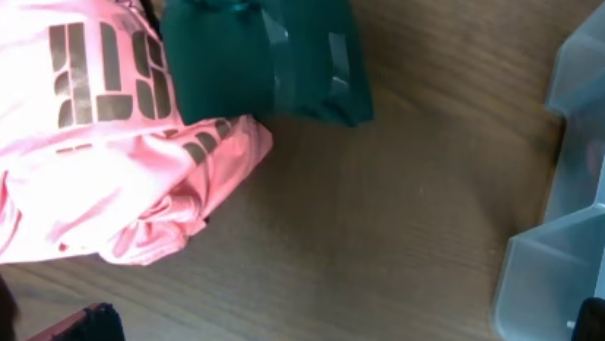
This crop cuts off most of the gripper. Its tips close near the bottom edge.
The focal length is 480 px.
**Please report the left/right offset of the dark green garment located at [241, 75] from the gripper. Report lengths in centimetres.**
Maybe 5.6 cm to the left.

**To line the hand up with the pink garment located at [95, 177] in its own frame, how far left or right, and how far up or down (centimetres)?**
You'd move 13.4 cm to the left and 5.2 cm down.

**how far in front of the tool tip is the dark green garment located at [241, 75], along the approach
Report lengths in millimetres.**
The dark green garment located at [241, 75]: 198 mm.

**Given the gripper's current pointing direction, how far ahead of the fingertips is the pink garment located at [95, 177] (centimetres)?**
15.8 cm along the approach axis.

